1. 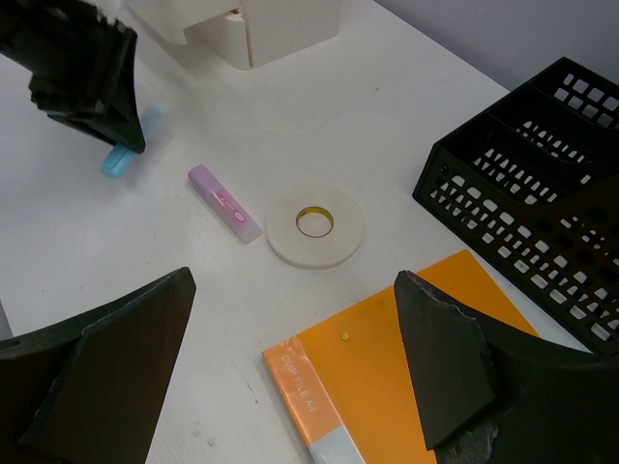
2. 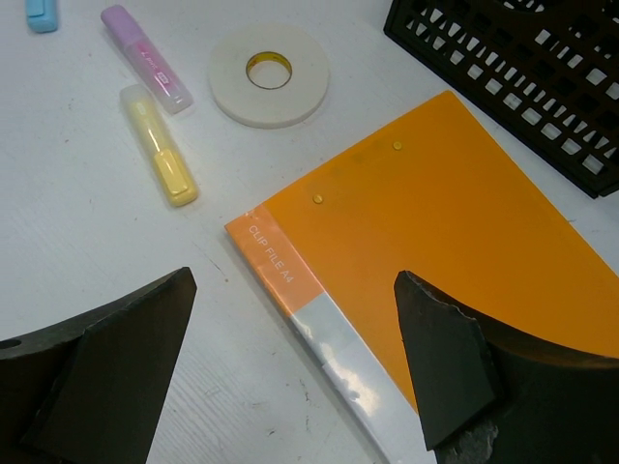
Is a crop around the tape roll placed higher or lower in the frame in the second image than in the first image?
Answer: higher
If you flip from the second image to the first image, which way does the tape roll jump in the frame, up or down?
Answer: down
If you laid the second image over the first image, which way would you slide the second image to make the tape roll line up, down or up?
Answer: down
